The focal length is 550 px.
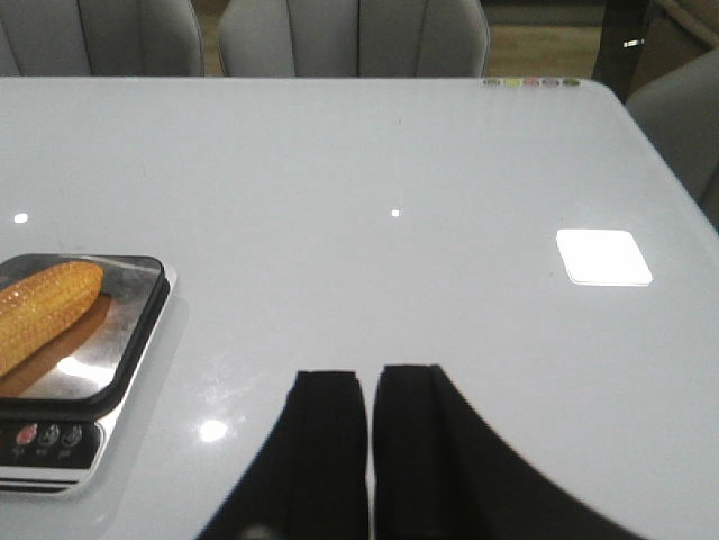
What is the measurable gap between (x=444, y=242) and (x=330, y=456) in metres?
0.46

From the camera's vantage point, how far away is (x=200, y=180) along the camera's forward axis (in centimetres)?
61.3

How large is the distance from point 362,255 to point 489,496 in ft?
1.47

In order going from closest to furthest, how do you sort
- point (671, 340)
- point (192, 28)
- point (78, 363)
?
point (78, 363), point (671, 340), point (192, 28)

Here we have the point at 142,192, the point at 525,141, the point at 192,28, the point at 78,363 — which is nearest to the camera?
the point at 78,363

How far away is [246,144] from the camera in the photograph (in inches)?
26.51

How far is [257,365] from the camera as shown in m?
0.42

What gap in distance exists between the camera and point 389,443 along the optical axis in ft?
0.28

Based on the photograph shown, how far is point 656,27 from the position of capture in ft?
4.88

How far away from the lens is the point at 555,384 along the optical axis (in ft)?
1.33

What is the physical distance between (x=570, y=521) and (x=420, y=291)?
0.41 m

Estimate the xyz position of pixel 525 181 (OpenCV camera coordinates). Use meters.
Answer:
(0.184, -0.082, 0.604)

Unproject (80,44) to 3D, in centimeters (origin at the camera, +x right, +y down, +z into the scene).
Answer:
(-54.1, -41.6, 109.4)

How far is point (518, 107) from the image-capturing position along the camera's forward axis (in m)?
0.74

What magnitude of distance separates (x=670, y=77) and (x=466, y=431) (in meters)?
0.78

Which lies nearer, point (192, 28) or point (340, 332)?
point (340, 332)

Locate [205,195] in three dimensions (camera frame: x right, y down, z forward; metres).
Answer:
(-0.161, -0.066, 0.590)

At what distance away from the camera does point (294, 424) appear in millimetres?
92

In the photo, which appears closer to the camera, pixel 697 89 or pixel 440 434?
pixel 440 434

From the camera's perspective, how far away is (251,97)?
0.77 metres

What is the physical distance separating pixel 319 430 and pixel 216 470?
0.30 meters

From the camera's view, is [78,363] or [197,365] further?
[197,365]
